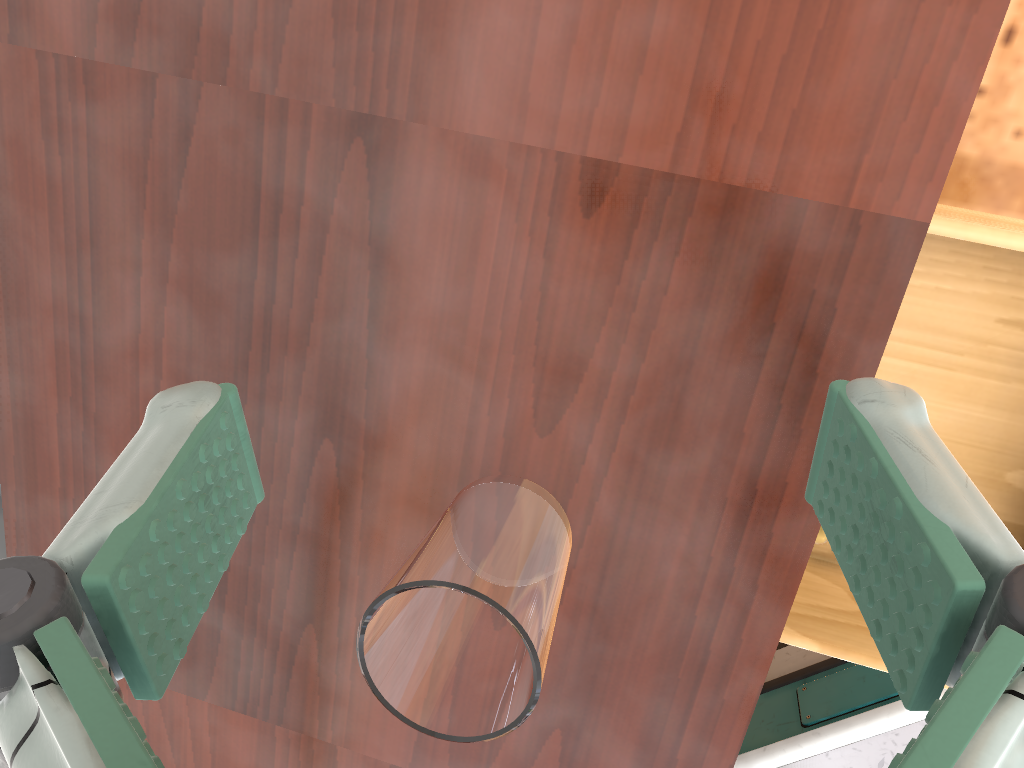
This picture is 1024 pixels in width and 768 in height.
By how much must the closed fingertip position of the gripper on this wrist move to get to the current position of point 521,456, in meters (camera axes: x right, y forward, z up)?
(0.001, 0.234, -0.025)

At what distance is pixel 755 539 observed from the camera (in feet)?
1.17

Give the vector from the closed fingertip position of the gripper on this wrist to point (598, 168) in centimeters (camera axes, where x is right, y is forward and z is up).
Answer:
(3.2, 18.3, 9.6)

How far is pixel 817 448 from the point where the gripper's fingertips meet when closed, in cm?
4.8

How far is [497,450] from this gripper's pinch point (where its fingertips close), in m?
0.24

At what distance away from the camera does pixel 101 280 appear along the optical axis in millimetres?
392

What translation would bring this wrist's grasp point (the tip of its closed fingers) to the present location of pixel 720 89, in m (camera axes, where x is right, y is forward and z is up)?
(0.076, 0.163, 0.121)

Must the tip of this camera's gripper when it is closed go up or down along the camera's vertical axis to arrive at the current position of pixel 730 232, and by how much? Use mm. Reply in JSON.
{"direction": "up", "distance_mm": 70}

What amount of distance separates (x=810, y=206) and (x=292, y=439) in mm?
262

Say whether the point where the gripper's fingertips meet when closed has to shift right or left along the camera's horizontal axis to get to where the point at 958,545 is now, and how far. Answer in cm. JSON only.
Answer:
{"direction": "right", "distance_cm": 5.1}

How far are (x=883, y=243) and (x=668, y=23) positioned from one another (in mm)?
117

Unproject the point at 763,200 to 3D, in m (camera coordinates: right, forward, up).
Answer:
(0.098, 0.309, 0.072)

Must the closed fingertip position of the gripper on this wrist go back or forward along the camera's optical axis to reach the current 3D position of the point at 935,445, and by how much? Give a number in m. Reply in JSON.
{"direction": "back", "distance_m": 0.024}

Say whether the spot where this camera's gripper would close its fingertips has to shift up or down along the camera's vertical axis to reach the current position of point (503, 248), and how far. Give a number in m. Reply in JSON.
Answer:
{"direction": "up", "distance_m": 0.067}

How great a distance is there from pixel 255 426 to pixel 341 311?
0.08 metres

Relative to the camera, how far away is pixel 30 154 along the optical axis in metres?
0.38

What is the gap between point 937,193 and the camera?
294 mm

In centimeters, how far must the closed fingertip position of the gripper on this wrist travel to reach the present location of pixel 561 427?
22.5

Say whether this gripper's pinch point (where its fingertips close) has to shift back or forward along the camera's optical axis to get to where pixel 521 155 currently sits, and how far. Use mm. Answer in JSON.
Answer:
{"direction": "forward", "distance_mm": 189}

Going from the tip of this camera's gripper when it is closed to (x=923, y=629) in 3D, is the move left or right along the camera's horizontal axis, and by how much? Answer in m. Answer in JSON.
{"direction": "right", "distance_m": 0.048}
